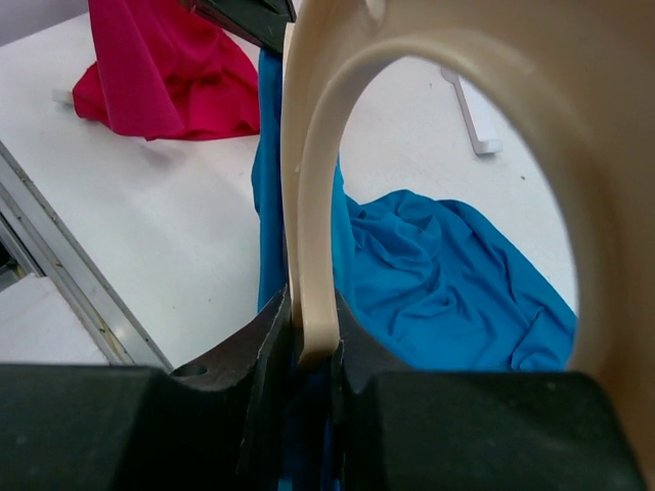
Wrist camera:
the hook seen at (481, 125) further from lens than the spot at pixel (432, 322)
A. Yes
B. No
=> A. Yes
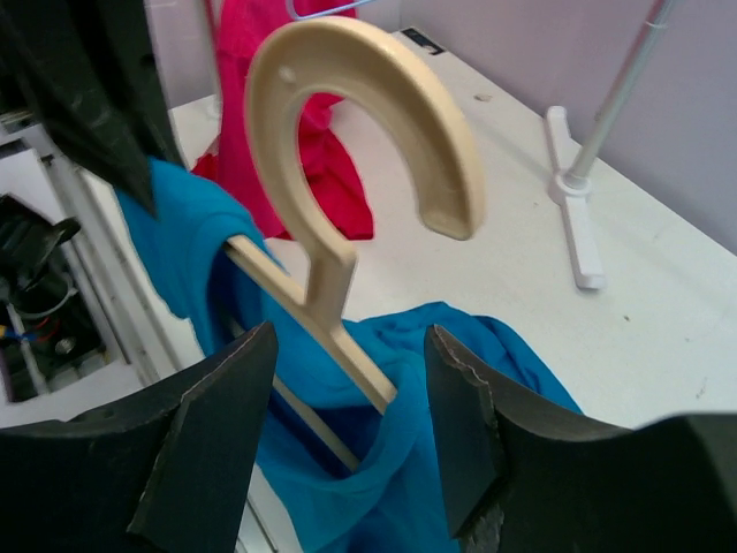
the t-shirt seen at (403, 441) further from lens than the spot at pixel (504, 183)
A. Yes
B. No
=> B. No
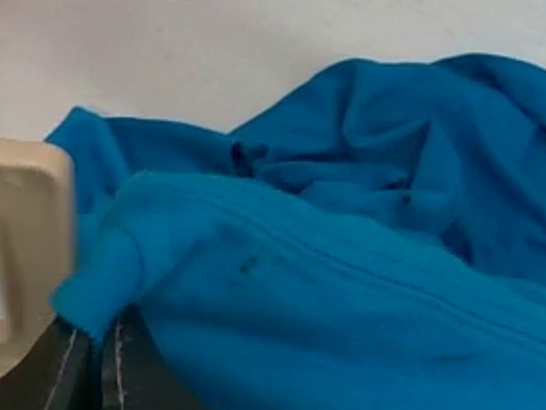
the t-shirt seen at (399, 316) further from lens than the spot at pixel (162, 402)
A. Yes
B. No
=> A. Yes
